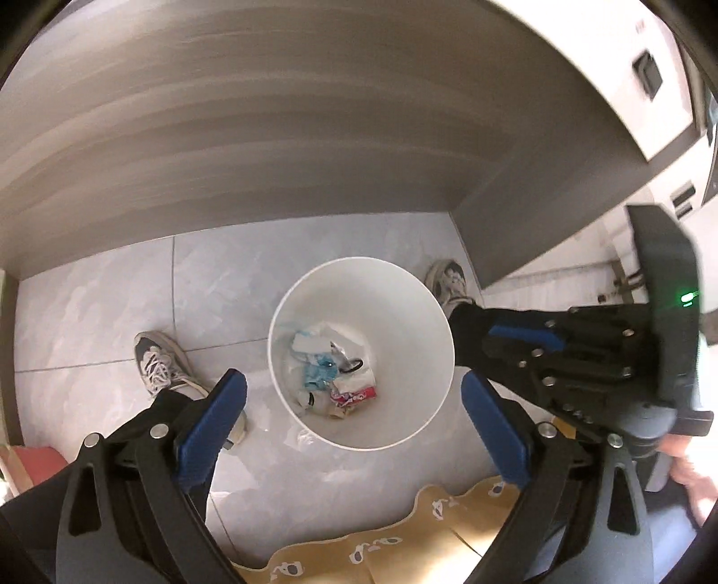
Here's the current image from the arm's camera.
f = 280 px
Distance of the red wrapper at <355, 395> from the lens (millimetres)? Digits only. 531
Is it the case that the point at <139, 445> lies farther from the camera than the point at <297, 487>? Reply YES or NO. NO.
Distance of the white round trash bin at <359, 288> from the lens (millimetres)? Digits only. 443
At what distance from the camera does the yellow mat at <404, 530> appear (millimetres)? Digits only. 401
Does the point at <171, 148> or the point at <236, 187> sit farther from the camera? point at <236, 187>
From where the camera is, is the point at <171, 429> the more distant one compared to the point at <300, 130>? Reply YES or NO. NO.
